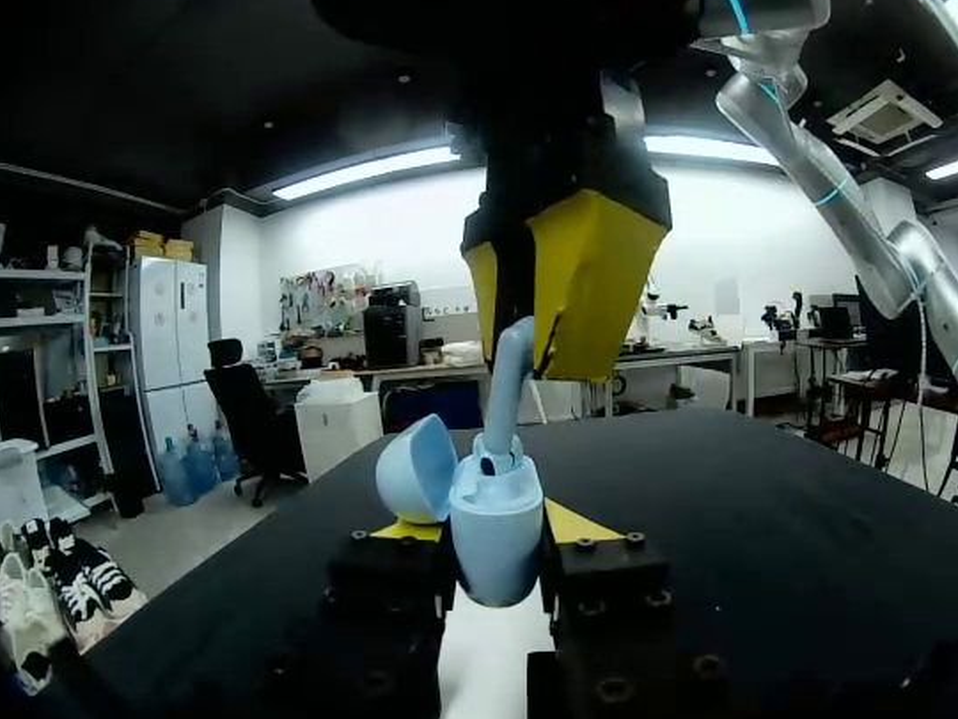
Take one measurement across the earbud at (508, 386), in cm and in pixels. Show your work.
Physical size: about 3.3 cm
Edges: (497, 455), (520, 320)
Apparent size = sqrt((520 - 497)^2 + (455 - 320)^2) = 137 px
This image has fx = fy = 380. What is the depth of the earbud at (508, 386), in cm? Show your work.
Depth = focal length * physical size / apparent size = 380 * 3.3 / 137 = 9.2 cm
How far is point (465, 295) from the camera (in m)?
3.089
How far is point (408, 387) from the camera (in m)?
2.875
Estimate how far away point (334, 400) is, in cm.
208.2
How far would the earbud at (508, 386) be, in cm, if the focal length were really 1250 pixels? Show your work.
Depth = focal length * physical size / apparent size = 1250 * 3.3 / 137 = 30.1 cm
